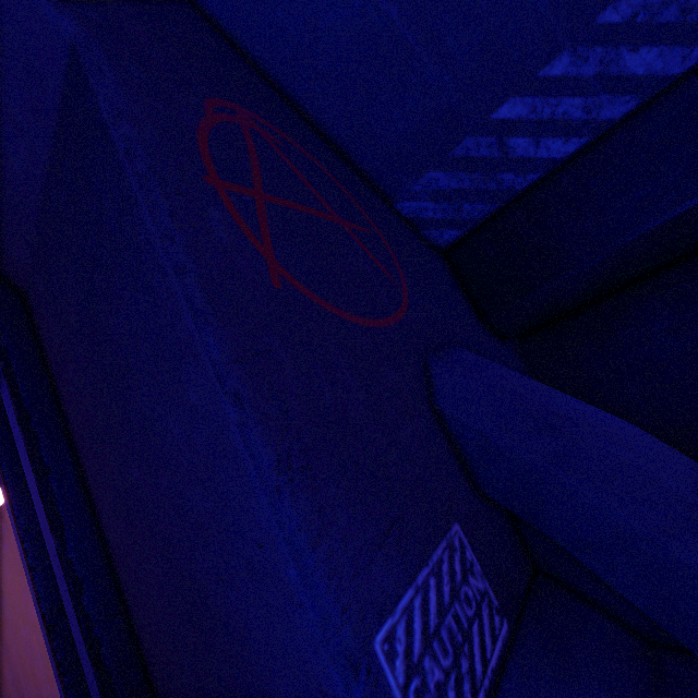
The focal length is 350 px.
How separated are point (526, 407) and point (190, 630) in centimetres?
248

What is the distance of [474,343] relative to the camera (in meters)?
3.53

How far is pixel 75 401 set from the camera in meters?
2.77

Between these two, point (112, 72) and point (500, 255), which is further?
point (500, 255)

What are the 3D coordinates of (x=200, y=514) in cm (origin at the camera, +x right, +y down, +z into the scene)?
(-74, 82, 174)

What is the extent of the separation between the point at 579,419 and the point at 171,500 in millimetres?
2598

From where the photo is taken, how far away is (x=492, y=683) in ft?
5.53

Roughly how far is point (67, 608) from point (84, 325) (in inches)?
92.3

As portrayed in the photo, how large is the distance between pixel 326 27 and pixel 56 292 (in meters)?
2.91

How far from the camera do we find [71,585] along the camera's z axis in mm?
2680

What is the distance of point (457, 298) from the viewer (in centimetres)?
377

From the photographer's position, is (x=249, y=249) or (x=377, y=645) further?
(x=249, y=249)

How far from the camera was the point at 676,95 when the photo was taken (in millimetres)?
2775

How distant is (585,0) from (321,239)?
2.49 m

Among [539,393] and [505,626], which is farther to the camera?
[539,393]

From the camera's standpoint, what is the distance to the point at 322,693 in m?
1.34

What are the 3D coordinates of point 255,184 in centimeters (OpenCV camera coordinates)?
(-59, -103, 219)

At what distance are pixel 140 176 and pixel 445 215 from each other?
2.93 metres

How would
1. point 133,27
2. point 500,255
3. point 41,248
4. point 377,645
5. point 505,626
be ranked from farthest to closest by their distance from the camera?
point 500,255 → point 41,248 → point 133,27 → point 505,626 → point 377,645

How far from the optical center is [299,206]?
2.42m

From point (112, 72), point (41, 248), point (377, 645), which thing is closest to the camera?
point (377, 645)

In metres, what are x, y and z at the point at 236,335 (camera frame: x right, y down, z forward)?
(-0.51, -0.06, 1.58)

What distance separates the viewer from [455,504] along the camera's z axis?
6.95ft
